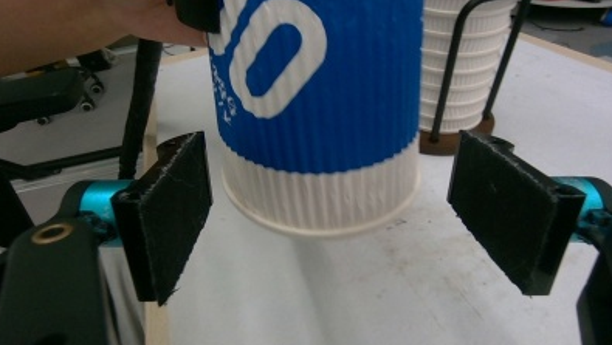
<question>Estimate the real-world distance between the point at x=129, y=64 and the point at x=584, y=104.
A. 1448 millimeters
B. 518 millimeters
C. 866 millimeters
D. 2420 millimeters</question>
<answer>D</answer>
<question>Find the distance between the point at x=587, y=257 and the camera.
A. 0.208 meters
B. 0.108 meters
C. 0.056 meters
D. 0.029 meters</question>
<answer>A</answer>
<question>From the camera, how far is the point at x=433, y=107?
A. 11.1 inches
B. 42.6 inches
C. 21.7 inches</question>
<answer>A</answer>
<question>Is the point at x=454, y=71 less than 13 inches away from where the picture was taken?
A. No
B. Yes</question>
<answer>B</answer>
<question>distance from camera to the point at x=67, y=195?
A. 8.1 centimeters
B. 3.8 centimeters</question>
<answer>A</answer>
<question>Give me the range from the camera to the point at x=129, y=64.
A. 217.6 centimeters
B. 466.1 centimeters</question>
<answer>A</answer>
